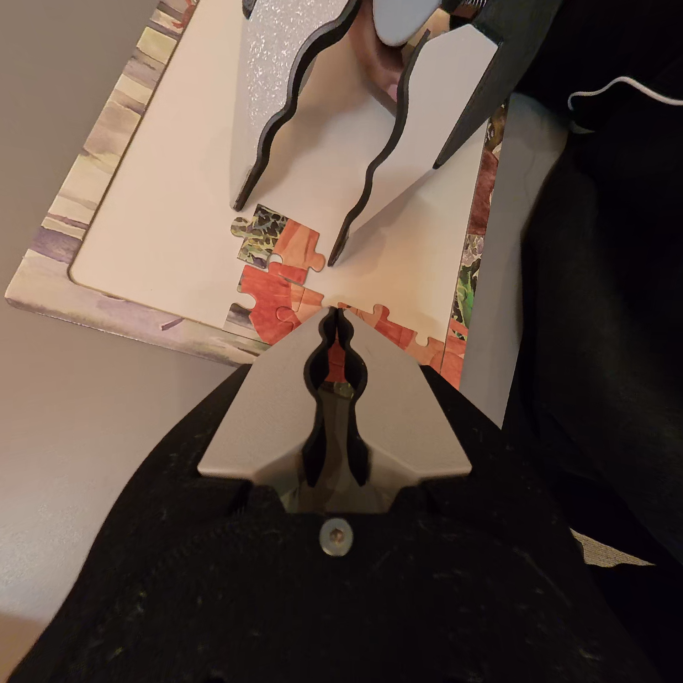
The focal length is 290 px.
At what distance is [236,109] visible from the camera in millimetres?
112

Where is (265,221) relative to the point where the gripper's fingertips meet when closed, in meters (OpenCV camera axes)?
(-0.039, -0.047, -0.005)

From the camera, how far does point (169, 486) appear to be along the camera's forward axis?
6.2 centimetres

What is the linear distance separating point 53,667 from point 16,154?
165 millimetres

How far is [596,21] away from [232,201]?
0.27 meters

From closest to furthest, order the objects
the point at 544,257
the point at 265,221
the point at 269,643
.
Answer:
1. the point at 269,643
2. the point at 265,221
3. the point at 544,257

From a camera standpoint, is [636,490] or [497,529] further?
[636,490]

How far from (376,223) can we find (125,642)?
0.18m

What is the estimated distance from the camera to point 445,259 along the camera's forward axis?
0.623 ft

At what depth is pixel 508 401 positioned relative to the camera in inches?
8.07

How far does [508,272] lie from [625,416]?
0.11 metres

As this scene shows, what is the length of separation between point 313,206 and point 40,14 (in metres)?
0.13

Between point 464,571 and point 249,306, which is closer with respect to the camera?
point 464,571

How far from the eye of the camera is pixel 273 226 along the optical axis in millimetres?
149

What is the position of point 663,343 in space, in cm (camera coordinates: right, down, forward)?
(17.4, 0.1, 15.5)

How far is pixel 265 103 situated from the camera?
10.9cm

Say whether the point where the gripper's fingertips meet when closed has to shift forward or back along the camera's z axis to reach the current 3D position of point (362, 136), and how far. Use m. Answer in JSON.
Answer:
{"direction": "forward", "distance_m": 0.021}

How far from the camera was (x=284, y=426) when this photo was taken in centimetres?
7.5

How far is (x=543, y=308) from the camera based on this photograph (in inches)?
7.48

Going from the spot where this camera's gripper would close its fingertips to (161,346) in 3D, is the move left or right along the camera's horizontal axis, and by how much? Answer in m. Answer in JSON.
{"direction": "left", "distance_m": 0.079}

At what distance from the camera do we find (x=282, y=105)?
0.11m

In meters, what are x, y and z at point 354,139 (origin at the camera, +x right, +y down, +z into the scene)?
(0.008, -0.121, 0.171)

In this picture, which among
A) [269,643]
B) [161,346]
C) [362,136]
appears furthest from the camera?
[362,136]

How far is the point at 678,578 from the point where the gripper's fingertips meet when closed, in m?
0.28

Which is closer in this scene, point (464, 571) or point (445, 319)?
point (464, 571)

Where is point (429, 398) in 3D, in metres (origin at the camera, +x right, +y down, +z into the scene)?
(0.026, 0.017, 0.084)

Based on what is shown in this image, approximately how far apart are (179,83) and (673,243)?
27.6 cm
